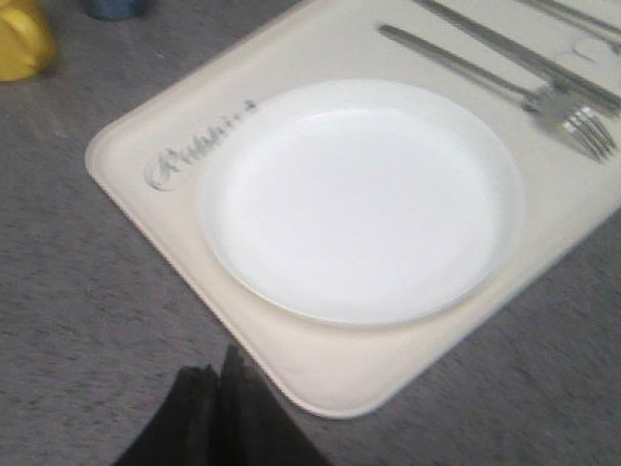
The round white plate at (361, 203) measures 18.6 centimetres across.
